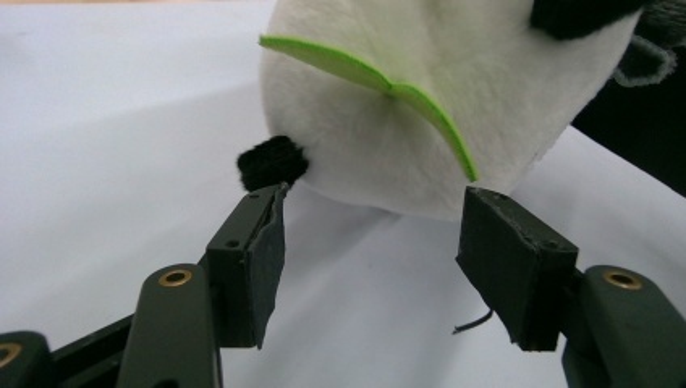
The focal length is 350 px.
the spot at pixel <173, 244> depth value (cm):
16
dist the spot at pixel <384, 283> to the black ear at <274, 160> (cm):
9
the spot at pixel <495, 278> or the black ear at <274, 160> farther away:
black ear at <274, 160>
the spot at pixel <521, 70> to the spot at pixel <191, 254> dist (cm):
17
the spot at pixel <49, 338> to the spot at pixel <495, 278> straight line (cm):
15
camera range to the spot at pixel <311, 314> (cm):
16
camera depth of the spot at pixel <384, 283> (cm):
19
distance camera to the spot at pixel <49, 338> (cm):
12
